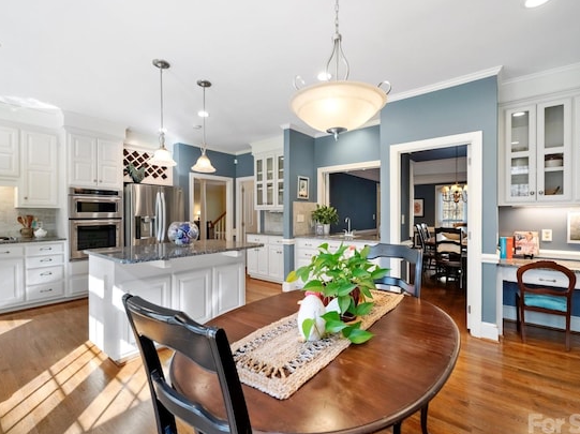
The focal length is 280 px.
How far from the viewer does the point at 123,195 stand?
15.4 feet

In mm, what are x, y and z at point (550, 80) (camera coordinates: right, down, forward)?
(2580, -1344, 2779)

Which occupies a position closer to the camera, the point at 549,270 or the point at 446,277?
the point at 549,270

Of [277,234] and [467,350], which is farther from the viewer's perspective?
[277,234]

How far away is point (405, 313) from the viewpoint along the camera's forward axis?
1442mm

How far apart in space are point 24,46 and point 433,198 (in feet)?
30.0

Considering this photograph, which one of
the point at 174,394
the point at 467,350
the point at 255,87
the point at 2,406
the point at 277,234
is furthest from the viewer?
the point at 277,234

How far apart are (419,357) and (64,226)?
4.78m

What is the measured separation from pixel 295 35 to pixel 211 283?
245 centimetres

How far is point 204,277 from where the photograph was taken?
2.97 m

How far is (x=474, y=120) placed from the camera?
2.86 metres

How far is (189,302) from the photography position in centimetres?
284

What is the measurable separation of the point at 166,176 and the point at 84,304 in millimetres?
2474

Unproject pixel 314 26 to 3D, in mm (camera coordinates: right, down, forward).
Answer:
(189, -1449, 2178)

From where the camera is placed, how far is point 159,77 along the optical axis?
9.90 feet

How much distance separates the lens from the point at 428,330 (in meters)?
1.22

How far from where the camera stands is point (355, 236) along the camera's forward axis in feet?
16.1

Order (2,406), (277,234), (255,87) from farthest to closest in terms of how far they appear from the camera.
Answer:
1. (277,234)
2. (255,87)
3. (2,406)

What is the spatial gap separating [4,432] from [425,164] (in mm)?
8479

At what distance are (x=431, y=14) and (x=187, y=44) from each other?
192cm

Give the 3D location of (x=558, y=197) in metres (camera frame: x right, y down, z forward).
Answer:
(2.65, -0.19, 2.76)

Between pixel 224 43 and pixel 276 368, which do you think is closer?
pixel 276 368

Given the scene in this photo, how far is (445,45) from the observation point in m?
2.40
